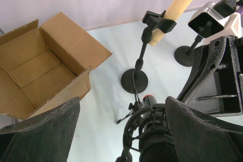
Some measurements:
Relative to the end effector, the desk stand @ [135, 79] falls on the right.
Centering the tool tip on the black microphone @ [157, 142] calls for a sideways translation of 3.8 cm right.
The approach depth from the fingertips to the desk stand @ [135, 79] is about 29.2 cm.
